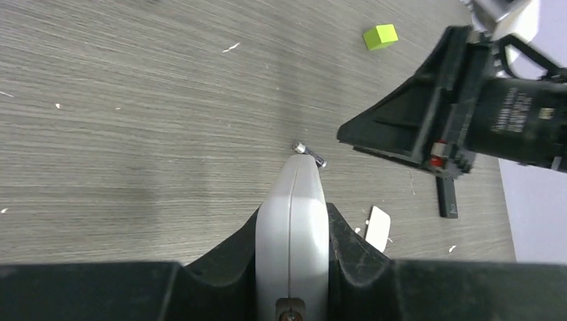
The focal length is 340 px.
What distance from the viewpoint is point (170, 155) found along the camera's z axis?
0.275m

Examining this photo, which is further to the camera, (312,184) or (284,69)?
(284,69)

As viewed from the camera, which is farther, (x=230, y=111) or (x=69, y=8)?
(x=230, y=111)

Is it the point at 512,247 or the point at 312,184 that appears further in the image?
the point at 512,247

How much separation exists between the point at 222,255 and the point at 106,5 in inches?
10.31

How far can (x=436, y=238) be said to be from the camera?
1.651ft

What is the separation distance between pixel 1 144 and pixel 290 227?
0.721ft

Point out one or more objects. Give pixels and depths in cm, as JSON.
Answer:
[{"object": "remote", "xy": [447, 198], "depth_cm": 52.5}, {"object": "lime-green block", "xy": [380, 36], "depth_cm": 47.1}]

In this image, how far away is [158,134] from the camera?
0.273m

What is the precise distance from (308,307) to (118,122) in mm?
230

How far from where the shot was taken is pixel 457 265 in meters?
0.033

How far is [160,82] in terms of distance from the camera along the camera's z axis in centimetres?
28.3

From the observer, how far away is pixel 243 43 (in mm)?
347

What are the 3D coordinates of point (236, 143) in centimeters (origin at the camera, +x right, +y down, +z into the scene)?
(-4.2, -1.5, 31.7)

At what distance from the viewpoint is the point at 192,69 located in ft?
1.000

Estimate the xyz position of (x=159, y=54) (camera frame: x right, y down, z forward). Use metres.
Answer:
(-0.102, -0.088, 0.288)

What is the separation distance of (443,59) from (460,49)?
0.014 metres

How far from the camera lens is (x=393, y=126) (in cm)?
26.1
